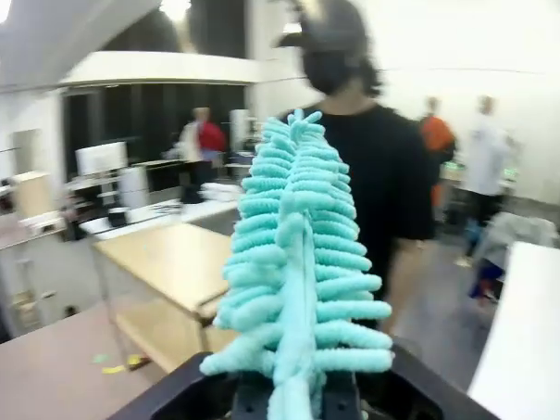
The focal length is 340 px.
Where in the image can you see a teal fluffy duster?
[298,271]

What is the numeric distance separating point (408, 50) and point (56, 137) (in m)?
6.706

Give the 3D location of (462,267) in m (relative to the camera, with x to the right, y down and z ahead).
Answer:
(1.774, 0.553, 2.872)

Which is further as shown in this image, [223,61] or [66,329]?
[223,61]

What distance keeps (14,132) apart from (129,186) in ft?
8.310

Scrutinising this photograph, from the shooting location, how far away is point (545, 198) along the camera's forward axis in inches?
186.78

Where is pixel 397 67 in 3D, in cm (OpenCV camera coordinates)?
(219.0, -266.7, 556.5)

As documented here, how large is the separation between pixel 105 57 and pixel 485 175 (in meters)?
6.156

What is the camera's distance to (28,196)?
5.825 ft

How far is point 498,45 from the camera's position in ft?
14.560

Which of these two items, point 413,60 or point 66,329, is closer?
point 66,329

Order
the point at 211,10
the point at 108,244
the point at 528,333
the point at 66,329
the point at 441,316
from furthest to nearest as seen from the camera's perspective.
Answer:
the point at 211,10 → the point at 441,316 → the point at 66,329 → the point at 528,333 → the point at 108,244

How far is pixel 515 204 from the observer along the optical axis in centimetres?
497.8

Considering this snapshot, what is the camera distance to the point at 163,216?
2.058 metres

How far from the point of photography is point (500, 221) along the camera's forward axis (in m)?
1.940

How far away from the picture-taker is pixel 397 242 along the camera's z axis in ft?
2.415

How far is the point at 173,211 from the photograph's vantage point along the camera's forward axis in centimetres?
217.1

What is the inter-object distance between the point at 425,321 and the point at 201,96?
6532 millimetres
